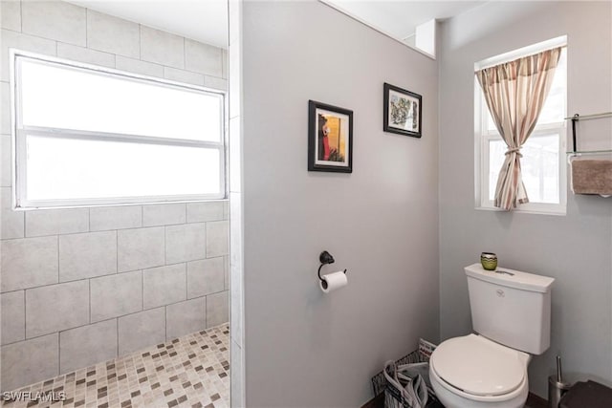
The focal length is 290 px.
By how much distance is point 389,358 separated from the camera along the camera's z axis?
1956mm

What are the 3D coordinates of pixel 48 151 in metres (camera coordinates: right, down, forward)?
(-1.82, -0.37, 2.07)

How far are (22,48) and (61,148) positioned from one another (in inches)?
25.7

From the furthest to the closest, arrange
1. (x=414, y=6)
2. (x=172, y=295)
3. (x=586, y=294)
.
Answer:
(x=172, y=295)
(x=414, y=6)
(x=586, y=294)

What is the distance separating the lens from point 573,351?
1.71 m

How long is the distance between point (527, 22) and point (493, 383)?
2096 mm

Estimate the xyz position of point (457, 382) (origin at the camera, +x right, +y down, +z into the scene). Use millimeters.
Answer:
(723, 853, 1403)

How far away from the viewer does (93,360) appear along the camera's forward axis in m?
2.19

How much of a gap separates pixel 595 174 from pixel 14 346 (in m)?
3.59

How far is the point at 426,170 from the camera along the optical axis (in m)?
2.21

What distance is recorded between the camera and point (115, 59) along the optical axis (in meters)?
2.24

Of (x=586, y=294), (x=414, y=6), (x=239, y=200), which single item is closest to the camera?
(x=239, y=200)

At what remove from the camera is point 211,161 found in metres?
2.88

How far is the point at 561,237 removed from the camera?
5.72ft

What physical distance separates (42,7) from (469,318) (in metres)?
3.68

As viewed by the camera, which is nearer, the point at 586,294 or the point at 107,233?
the point at 586,294

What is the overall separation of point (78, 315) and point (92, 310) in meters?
0.08

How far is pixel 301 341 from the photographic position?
1.49 metres

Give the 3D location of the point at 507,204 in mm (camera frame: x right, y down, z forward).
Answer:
(1295, 0, 1892)

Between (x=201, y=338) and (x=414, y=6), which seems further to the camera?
(x=201, y=338)

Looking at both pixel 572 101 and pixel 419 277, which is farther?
pixel 419 277

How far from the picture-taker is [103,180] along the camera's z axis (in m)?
2.28

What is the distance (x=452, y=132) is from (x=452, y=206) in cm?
57
